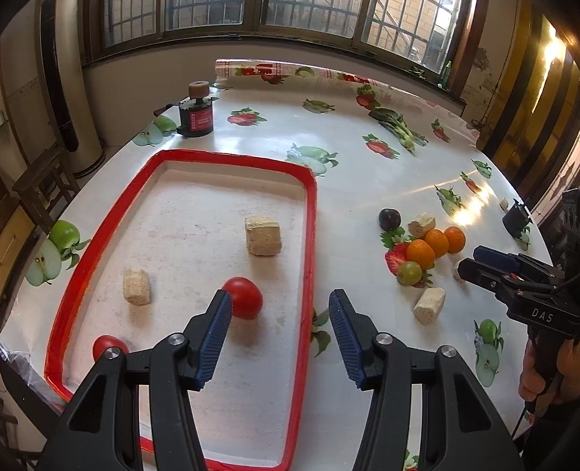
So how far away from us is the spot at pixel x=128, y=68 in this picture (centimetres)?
That's 98.2 centimetres.

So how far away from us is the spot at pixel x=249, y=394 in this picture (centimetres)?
That's 13.9 centimetres.

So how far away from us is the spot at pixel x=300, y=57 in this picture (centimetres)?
That's 101.6 centimetres.

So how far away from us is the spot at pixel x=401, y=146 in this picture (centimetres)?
That's 43.4 centimetres.

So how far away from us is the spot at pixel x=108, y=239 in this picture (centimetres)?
That's 18.0 centimetres.

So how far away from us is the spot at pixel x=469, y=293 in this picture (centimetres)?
That's 22.6 centimetres.

